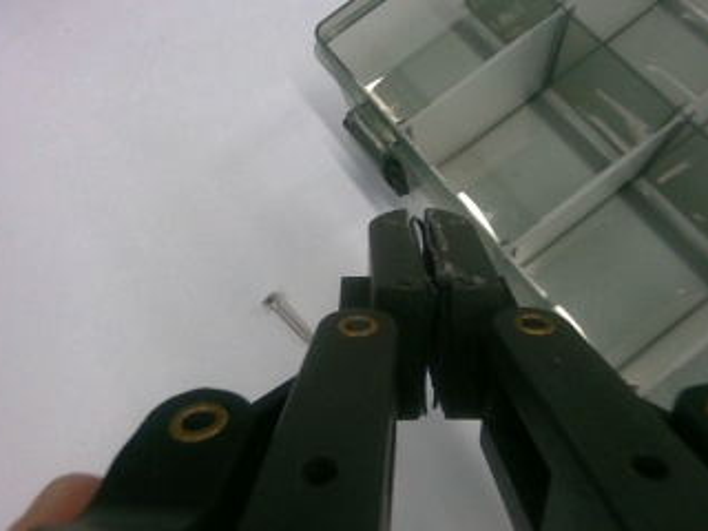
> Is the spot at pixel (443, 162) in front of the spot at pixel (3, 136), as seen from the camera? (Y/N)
Y.
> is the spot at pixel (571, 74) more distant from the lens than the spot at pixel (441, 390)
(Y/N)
Y.
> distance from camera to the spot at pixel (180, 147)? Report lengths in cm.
21.1
